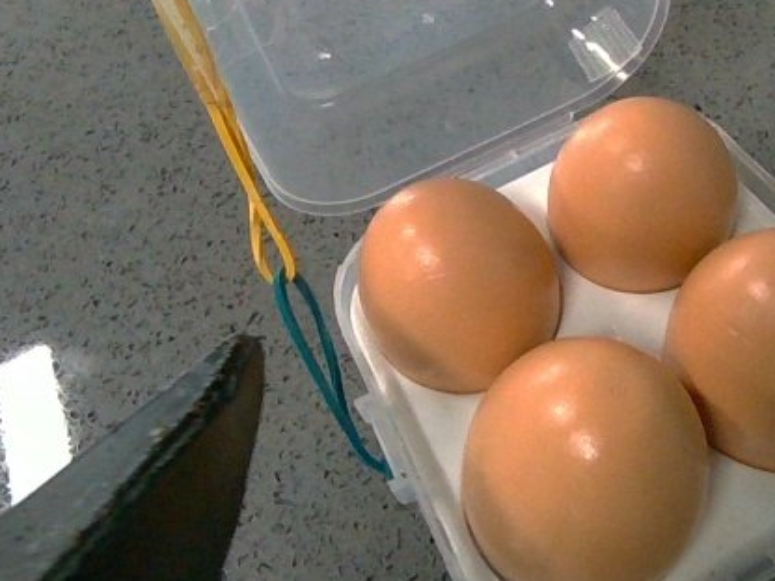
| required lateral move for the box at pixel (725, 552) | right |
